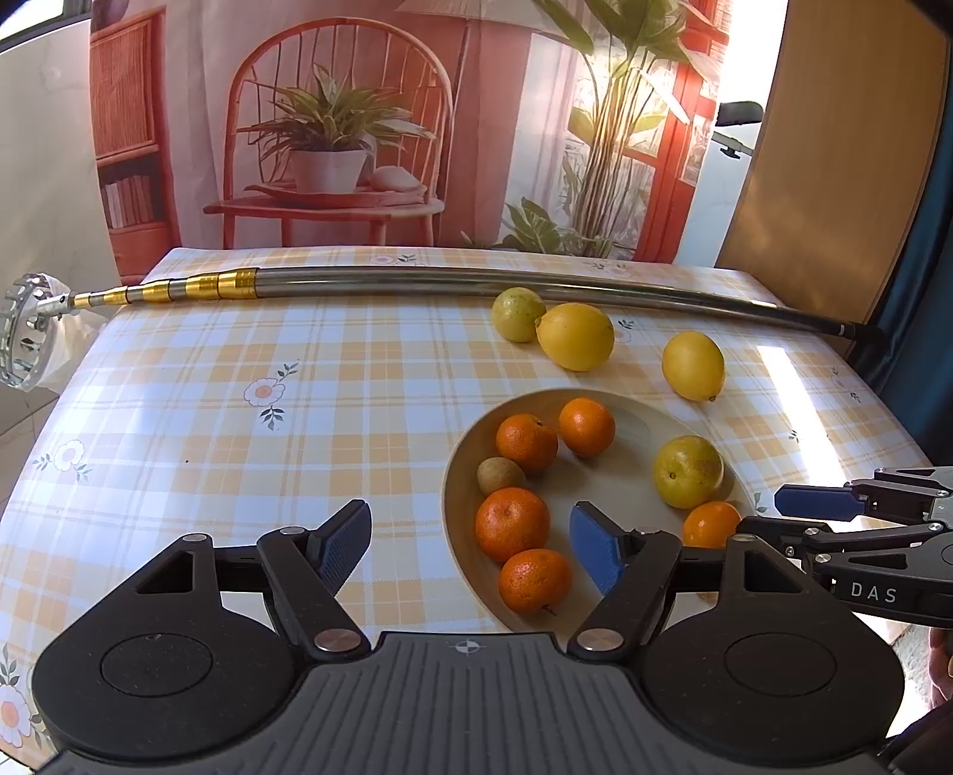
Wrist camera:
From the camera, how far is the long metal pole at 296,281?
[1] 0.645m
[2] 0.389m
2
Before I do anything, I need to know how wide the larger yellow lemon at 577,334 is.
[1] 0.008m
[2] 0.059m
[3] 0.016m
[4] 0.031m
2
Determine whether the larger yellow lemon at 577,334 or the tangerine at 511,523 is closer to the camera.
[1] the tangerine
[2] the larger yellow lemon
1
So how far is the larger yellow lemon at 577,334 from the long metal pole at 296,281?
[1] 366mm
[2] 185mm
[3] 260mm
3
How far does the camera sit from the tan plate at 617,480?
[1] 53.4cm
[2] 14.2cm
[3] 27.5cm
3
